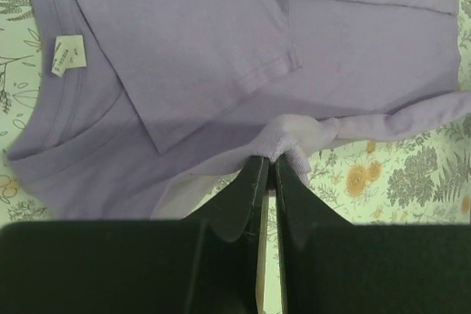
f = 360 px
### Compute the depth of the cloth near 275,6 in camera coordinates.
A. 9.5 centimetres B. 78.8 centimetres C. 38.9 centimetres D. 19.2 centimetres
C

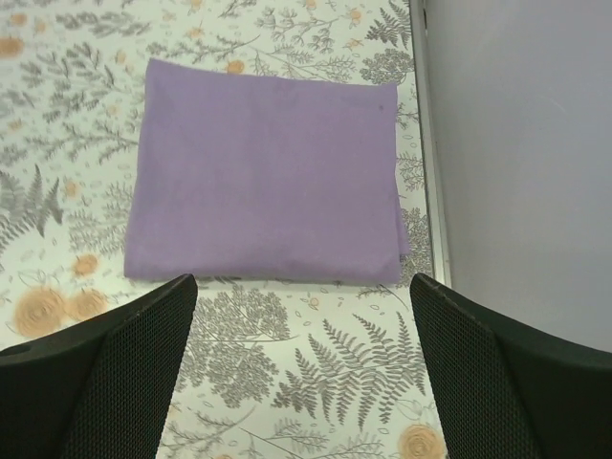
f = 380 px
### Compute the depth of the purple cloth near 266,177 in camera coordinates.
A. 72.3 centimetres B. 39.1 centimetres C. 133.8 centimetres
B

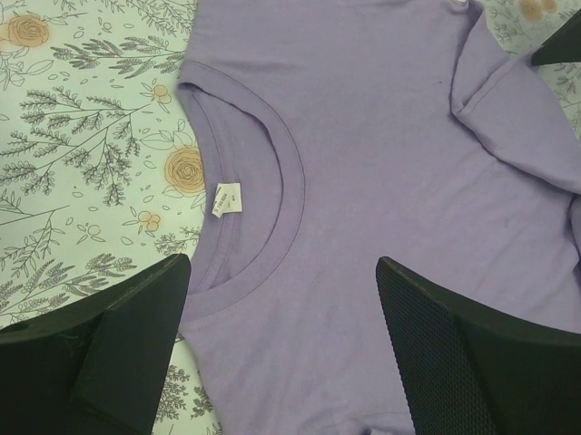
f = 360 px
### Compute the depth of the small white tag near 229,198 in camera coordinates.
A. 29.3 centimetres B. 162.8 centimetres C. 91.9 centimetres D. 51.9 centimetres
A

